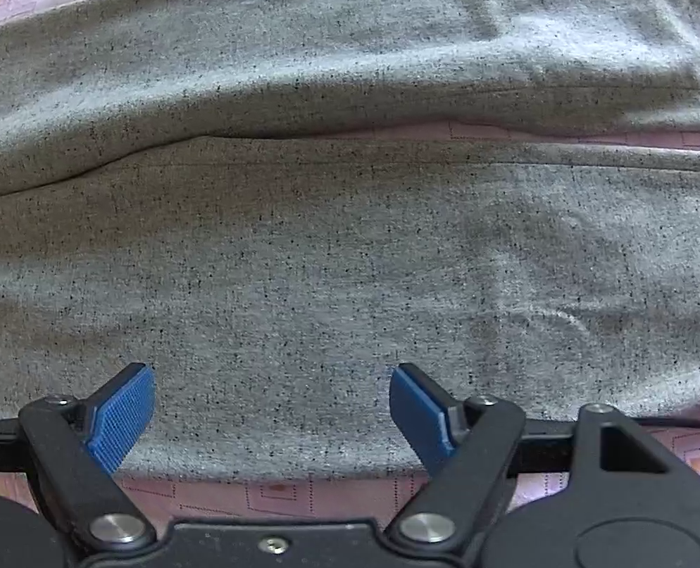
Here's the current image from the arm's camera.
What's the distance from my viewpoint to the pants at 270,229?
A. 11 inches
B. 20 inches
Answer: A. 11 inches
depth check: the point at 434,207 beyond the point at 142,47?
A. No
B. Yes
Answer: A. No
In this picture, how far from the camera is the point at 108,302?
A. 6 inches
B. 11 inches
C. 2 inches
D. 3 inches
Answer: B. 11 inches
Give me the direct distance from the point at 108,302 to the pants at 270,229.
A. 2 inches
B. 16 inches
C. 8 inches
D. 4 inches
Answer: D. 4 inches
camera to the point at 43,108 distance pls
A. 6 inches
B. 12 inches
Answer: B. 12 inches
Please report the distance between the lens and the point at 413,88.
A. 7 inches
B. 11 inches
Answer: B. 11 inches
